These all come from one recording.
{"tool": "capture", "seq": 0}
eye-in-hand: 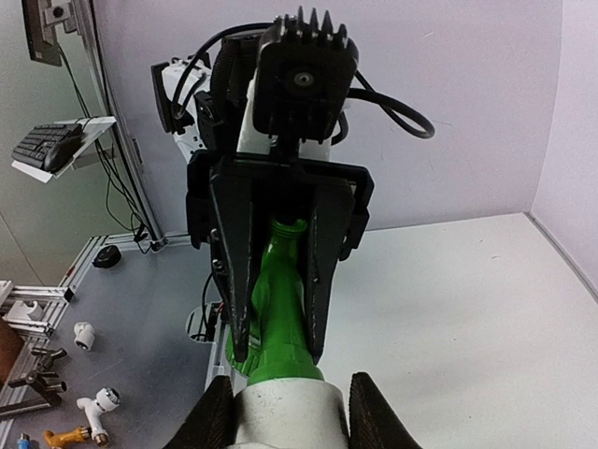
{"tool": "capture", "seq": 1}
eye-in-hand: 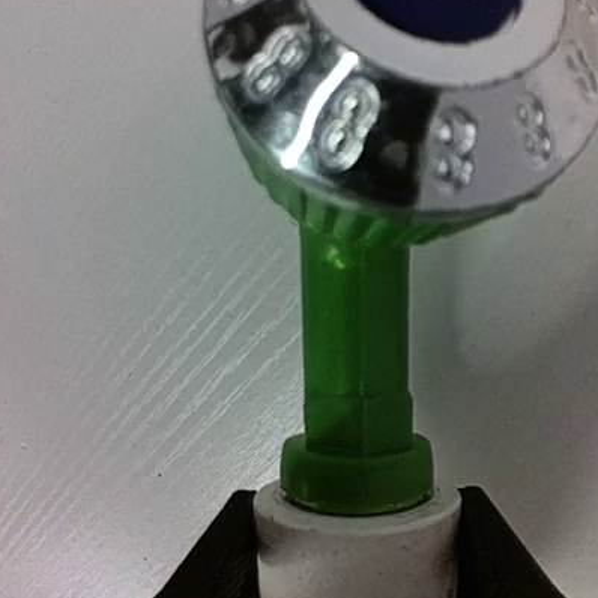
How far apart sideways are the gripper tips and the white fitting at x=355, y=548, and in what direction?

Something like 0.003 m to the left.

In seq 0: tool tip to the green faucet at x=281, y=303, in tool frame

Move the gripper 0.006 m to the left, 0.004 m up and 0.037 m forward.

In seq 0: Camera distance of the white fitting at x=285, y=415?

I'd estimate 0.078 m.

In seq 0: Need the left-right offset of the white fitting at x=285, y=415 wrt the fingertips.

For the white fitting at x=285, y=415: 0.004 m to the left.

